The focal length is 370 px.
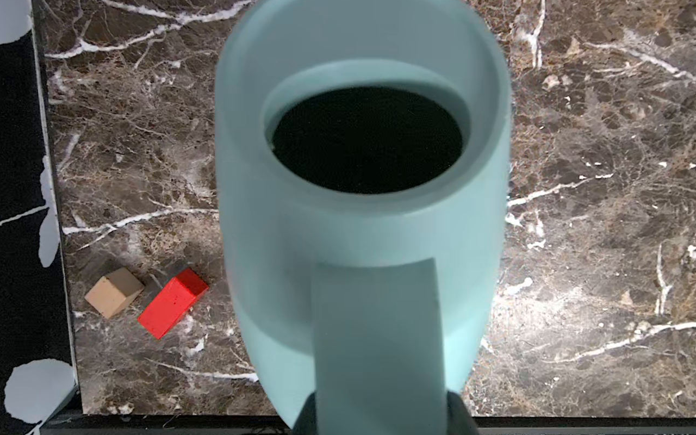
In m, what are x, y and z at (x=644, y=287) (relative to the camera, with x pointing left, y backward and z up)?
(-0.299, -0.341, -0.066)

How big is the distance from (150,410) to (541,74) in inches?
20.17

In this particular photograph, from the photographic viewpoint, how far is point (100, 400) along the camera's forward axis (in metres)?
0.427

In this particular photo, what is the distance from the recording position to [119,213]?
0.394 m

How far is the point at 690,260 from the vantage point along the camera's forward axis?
0.331 meters

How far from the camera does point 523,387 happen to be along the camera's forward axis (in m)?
0.372

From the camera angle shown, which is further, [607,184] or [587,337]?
[587,337]

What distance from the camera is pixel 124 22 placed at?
0.363m

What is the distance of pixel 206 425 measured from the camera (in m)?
0.414

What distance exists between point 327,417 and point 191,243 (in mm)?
360

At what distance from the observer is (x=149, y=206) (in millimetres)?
389

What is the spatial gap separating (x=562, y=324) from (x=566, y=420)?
10.3cm

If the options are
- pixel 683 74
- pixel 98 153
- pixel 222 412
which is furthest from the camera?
pixel 222 412

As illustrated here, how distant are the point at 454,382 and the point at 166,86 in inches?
14.72

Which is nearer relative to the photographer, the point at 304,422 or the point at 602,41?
the point at 304,422

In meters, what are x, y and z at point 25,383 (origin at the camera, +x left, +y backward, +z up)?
(0.328, -0.424, -0.159)

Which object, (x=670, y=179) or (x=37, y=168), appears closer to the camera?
(x=670, y=179)

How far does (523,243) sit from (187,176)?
33.8 centimetres

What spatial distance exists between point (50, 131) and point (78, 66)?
0.067 m

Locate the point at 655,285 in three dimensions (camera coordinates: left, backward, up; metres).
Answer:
(-0.310, -0.339, -0.064)

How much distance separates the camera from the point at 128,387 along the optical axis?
42.2cm

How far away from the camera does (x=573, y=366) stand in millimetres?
363

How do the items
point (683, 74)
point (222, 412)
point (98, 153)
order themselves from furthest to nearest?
point (222, 412) → point (98, 153) → point (683, 74)
